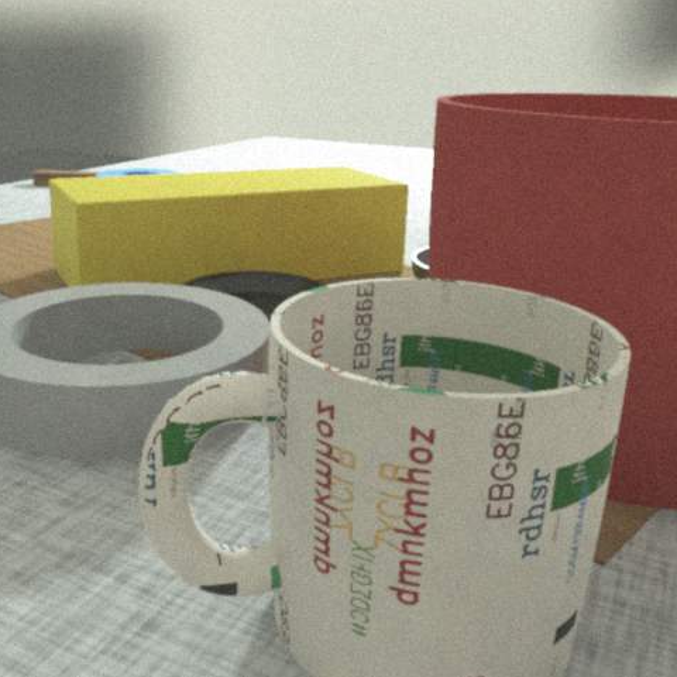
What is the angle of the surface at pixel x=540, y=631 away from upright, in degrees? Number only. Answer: 3
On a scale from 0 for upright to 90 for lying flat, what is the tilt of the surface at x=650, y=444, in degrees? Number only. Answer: 7
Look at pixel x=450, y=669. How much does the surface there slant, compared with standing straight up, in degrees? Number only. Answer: 4
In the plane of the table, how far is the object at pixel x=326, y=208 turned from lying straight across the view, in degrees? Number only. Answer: 29
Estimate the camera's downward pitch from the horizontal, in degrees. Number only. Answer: 20
